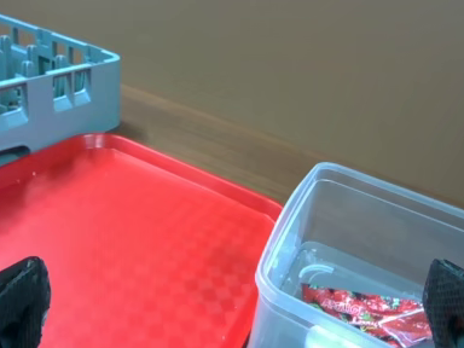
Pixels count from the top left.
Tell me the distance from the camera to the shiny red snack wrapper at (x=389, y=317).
12.7 inches

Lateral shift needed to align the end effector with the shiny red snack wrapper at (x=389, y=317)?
right by 4.9 inches

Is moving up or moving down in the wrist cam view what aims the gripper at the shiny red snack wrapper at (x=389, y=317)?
down

